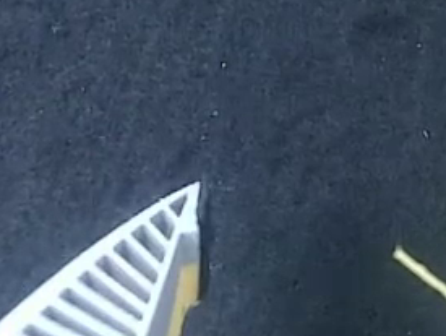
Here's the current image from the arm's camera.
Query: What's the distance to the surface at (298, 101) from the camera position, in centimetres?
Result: 17.6 cm
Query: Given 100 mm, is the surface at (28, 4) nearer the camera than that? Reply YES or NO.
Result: NO
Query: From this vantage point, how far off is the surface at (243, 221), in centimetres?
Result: 16.8 cm
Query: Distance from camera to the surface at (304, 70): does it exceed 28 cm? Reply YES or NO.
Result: NO
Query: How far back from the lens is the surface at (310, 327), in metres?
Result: 0.161 m
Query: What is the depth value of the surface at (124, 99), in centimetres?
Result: 17.8 cm
